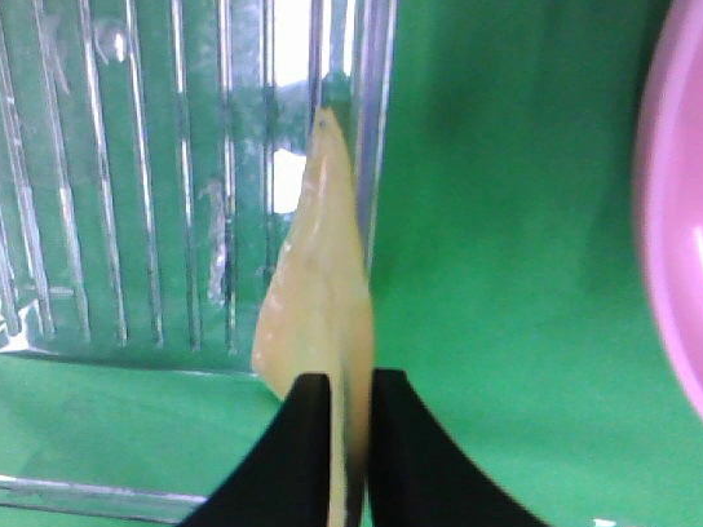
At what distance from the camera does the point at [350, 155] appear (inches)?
6.3 in
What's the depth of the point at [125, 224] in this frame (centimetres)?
17.2 cm
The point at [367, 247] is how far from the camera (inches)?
6.8 in
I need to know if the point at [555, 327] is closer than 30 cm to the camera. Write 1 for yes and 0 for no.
1
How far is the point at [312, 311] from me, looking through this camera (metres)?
0.159 m
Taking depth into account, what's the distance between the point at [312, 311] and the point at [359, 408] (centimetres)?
4.5 cm
